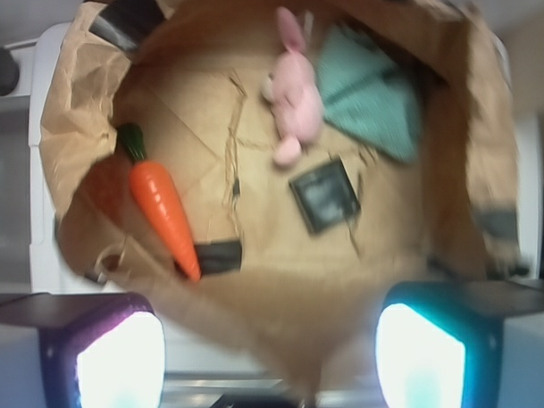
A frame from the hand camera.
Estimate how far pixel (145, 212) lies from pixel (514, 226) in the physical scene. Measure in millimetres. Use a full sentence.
From pixel (514, 226) to pixel (145, 212) it is 232 millimetres.
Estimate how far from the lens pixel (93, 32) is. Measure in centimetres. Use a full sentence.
Pixel (93, 32) has a depth from the camera of 13.3 centimetres.
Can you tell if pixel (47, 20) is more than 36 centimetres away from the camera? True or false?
False.
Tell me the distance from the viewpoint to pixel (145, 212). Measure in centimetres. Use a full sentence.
The depth of pixel (145, 212) is 22.2 centimetres.
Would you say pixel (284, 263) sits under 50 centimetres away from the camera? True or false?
True.
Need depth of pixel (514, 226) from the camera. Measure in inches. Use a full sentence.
Relative to the camera, pixel (514, 226) sits at a depth of 5.4 inches.
